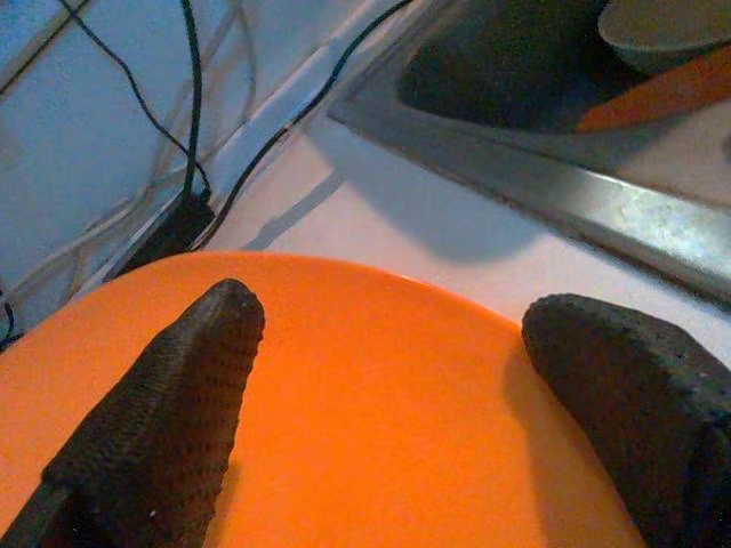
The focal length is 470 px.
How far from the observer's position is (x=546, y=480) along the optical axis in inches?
3.40

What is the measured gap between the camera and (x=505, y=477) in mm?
91

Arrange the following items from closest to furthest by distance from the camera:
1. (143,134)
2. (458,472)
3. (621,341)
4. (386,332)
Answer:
(621,341) → (458,472) → (386,332) → (143,134)

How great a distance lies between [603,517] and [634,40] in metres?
0.432

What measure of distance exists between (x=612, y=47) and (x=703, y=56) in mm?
76

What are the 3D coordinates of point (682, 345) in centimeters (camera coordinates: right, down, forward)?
(4.6, 1.0, 6.7)

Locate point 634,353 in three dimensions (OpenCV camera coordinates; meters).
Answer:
(0.040, 0.011, 0.069)

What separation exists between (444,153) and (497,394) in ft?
0.497

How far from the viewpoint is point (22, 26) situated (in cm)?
37.5

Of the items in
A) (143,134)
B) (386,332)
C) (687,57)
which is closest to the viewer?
(386,332)

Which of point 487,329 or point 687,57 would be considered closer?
point 487,329

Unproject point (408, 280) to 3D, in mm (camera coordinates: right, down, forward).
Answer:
(11, 1, 131)

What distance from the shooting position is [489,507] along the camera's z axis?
0.089m

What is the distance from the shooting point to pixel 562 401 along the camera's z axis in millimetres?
92

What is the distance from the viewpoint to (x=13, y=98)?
40.2 cm

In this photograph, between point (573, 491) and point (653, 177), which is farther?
point (653, 177)

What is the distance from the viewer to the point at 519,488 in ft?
0.290

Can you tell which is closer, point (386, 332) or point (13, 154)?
point (386, 332)

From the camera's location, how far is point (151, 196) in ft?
1.545

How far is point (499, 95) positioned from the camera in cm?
42.9

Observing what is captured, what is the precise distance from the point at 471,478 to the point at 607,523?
1.06 inches

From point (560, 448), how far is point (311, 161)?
1.069 ft

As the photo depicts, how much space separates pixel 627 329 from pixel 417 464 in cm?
5.4
